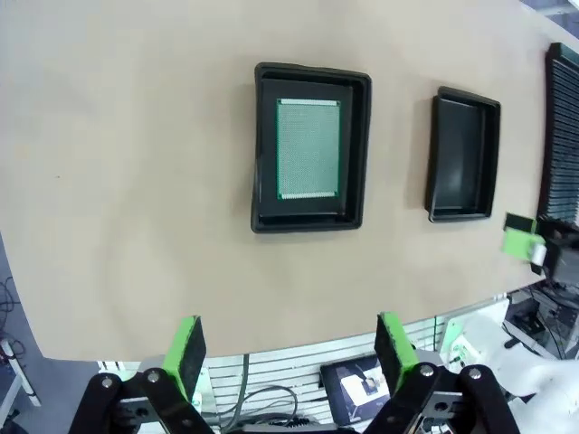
Need to know if pixel (427, 200) is further from the camera than pixel (80, 84). (Y/N) Y.
Taking depth into account, what's the distance between pixel (296, 193) and pixel (431, 104)? I need it in inches. Round it. 9
what's the real distance pixel (80, 84) to pixel (265, 147)
I need it in inches. Round it. 9
